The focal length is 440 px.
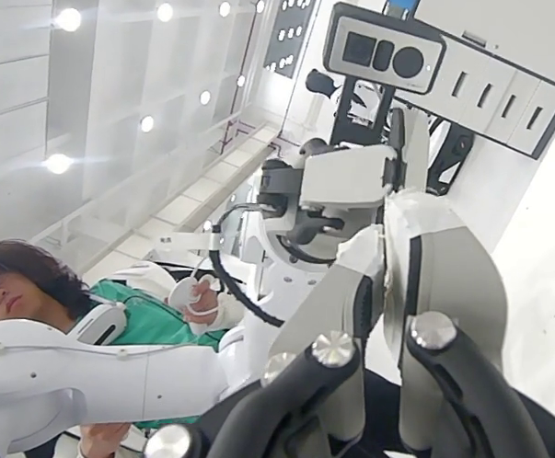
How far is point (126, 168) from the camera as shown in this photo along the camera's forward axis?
574.4 centimetres

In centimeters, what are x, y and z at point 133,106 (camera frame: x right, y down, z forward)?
(-161.0, -143.3, 537.3)

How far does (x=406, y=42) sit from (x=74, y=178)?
5426 millimetres

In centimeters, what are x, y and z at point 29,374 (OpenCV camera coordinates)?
(-28.1, 16.7, 55.0)

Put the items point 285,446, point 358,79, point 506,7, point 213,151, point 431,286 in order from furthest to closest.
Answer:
point 213,151 → point 506,7 → point 358,79 → point 431,286 → point 285,446

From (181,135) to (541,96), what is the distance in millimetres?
5127

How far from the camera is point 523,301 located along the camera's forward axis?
1.403ft

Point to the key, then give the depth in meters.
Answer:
(392,284), 0.114 meters

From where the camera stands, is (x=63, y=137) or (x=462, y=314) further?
(x=63, y=137)

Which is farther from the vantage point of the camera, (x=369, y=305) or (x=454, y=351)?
(x=369, y=305)

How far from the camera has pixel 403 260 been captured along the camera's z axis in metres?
0.10

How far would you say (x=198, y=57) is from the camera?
5897 millimetres

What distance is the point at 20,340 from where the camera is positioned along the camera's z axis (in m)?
0.56

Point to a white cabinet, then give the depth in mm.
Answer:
[502,66], 1871 mm

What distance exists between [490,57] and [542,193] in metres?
1.74

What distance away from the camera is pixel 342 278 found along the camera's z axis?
110 mm

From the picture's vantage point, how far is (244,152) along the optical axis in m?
6.62

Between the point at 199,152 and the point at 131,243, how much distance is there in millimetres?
1561

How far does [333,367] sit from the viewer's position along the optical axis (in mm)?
83
